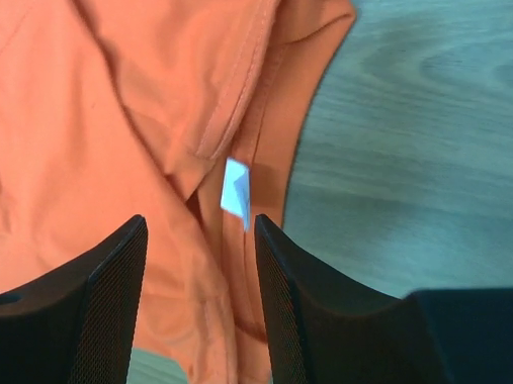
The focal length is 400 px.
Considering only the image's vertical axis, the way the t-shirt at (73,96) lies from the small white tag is up.
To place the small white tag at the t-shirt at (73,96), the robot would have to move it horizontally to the left in the image.
